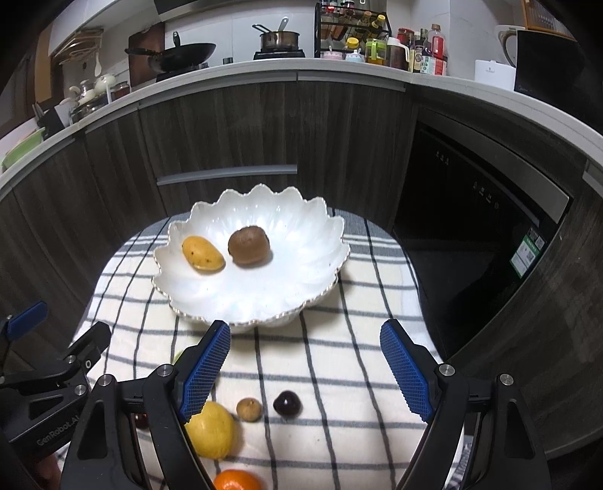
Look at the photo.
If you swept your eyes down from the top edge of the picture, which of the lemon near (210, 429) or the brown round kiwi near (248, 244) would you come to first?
The brown round kiwi

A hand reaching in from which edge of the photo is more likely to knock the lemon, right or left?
Left

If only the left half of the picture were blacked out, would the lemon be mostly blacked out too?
Yes

